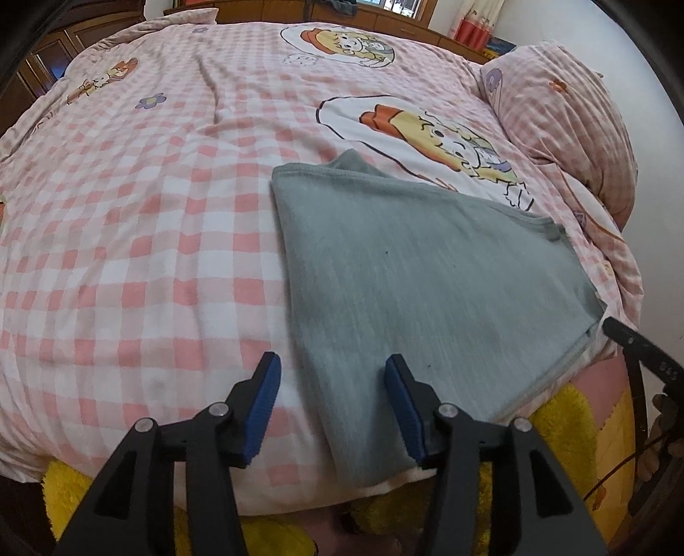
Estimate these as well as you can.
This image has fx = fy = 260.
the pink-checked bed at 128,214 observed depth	14.2 cm
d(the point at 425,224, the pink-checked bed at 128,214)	21.5 cm
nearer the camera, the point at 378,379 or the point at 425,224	The point at 378,379
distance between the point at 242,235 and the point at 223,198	3.9 cm
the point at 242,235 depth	15.1 cm
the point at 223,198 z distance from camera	16.4 cm
